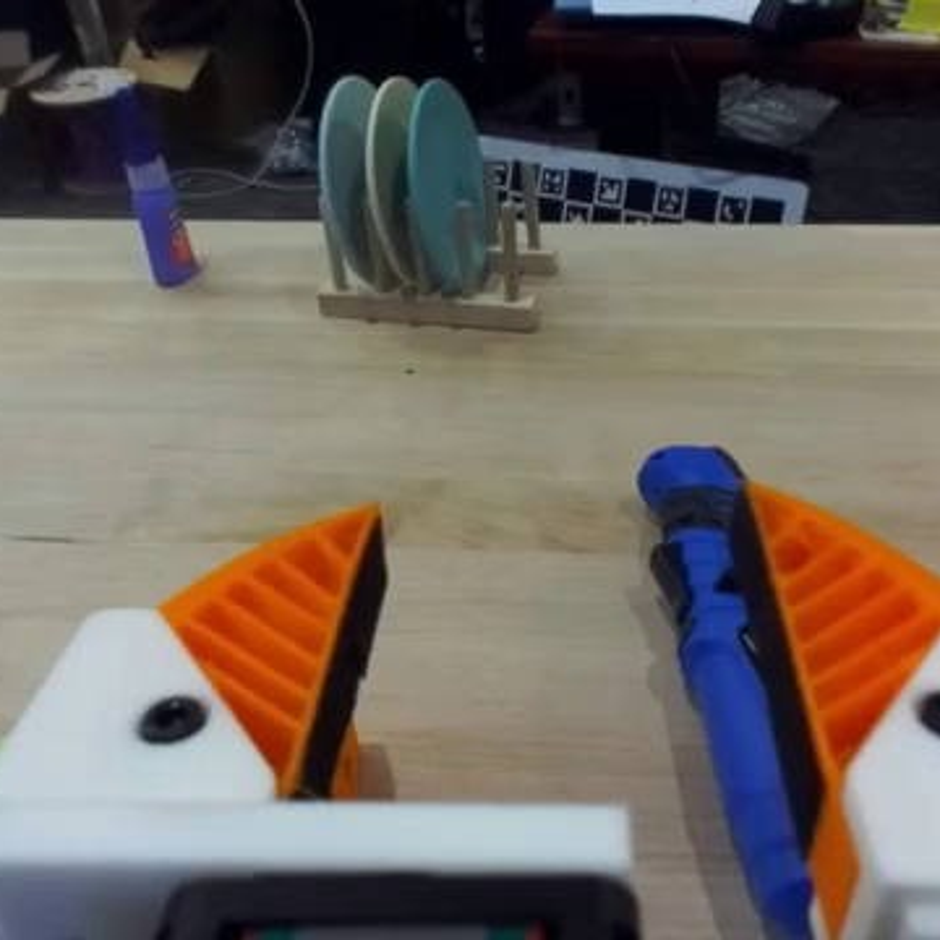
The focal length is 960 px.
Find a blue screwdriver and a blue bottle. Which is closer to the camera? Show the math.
Blue screwdriver: pixel (690, 479), depth ≈ 38.5 cm
Blue bottle: pixel (155, 210), depth ≈ 56.2 cm
Compare the depths: 38.5 < 56.2
Answer: blue screwdriver
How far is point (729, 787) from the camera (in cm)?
28.4
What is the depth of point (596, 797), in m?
0.314
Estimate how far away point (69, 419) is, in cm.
48.3
